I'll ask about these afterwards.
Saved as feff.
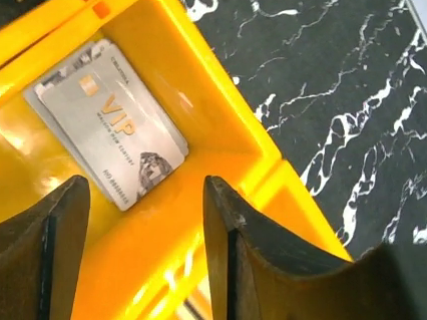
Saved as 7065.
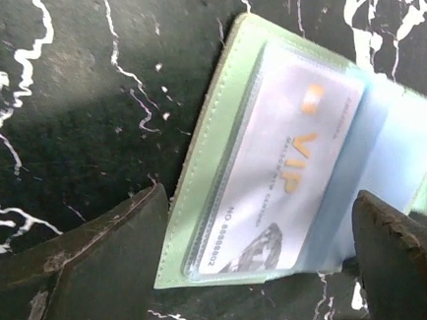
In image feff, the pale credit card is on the left.
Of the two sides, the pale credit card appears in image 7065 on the right.
